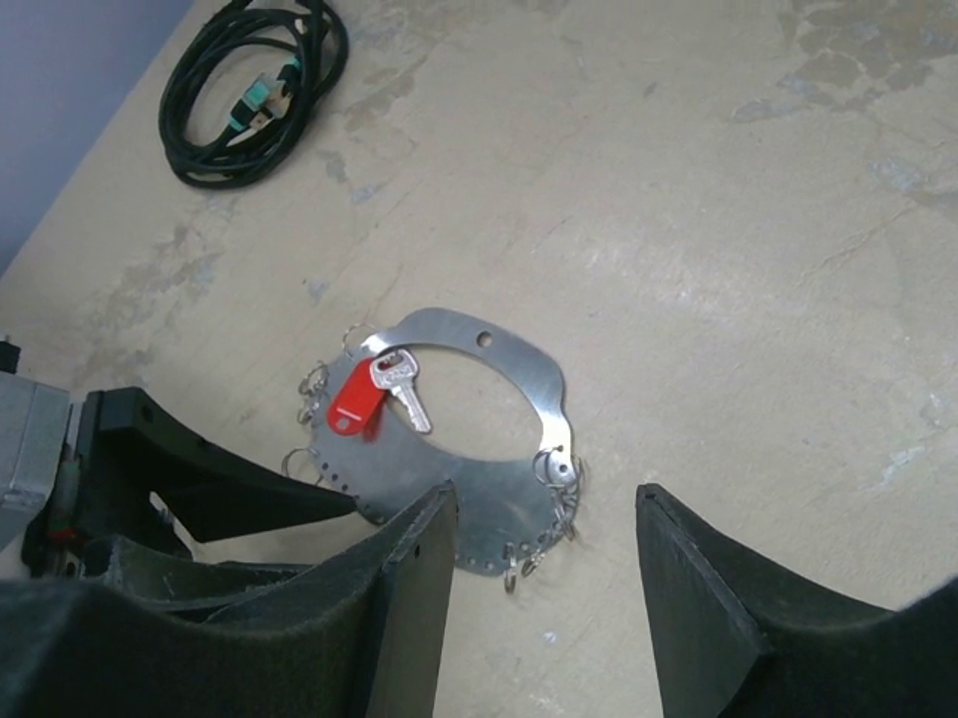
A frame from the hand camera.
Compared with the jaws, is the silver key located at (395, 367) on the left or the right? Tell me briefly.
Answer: Left!
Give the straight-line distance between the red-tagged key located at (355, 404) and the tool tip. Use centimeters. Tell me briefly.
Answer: Something like 22.8cm.
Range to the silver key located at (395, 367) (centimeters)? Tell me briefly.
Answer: 36.2cm from the camera.
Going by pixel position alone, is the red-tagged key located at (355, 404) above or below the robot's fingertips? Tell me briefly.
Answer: The red-tagged key located at (355, 404) appears above the robot's fingertips in the image.
